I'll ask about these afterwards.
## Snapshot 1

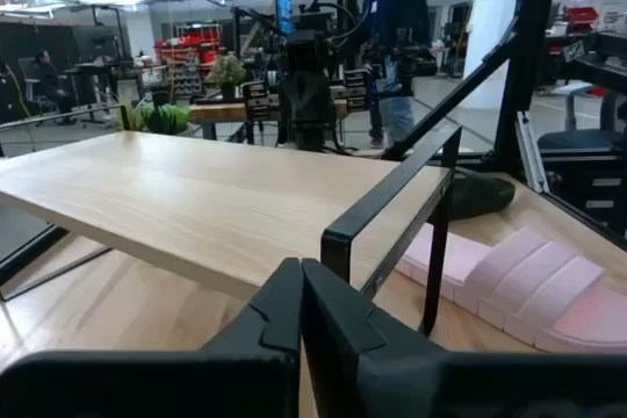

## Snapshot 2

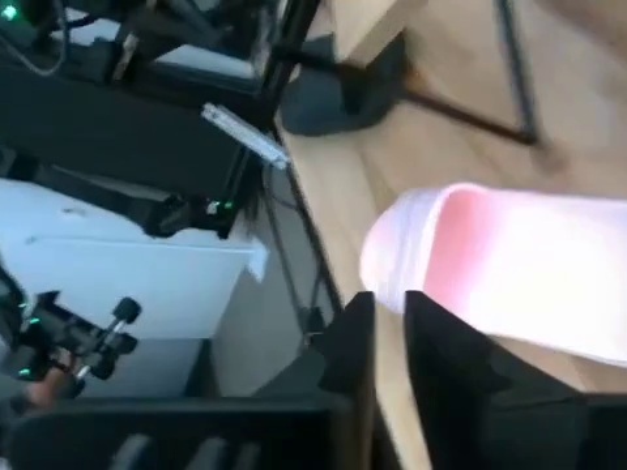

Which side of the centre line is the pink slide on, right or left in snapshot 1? Right
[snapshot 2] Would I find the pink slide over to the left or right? Right
